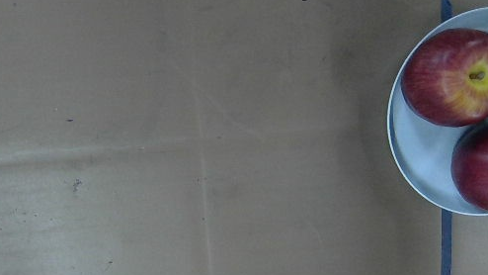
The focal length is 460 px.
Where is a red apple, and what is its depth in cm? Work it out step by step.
Pixel: (447, 77)
Opposite edges: (447, 30), (447, 126)
Size in the image = 126 - 30 = 96 px
Actual size: about 7.7 cm
Depth = focal length * actual size / size in the image = 460 * 7.7 / 96 = 36.9 cm
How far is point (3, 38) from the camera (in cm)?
41.9
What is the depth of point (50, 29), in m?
0.418
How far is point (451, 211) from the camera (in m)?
0.445
